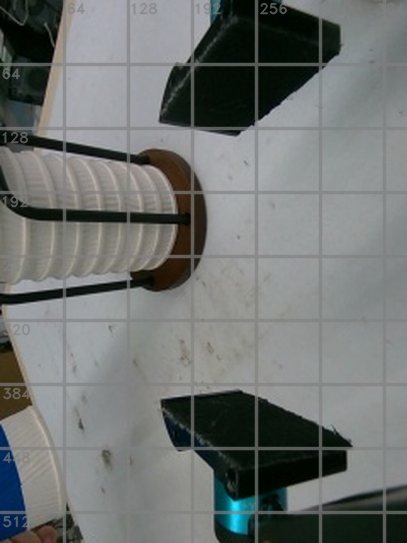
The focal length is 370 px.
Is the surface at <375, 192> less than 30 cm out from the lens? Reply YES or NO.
YES.
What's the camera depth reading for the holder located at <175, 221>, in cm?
Approx. 24.1 cm.
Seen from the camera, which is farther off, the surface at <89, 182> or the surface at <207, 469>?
The surface at <207, 469>.
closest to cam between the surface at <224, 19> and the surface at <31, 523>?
The surface at <224, 19>.
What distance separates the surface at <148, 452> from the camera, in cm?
Approx. 33.8 cm.
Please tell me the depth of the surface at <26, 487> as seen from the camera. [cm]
Approx. 21.4 cm.
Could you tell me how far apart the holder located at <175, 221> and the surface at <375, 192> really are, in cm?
Approx. 12.0 cm.
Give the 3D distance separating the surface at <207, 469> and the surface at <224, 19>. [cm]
Approx. 28.4 cm.
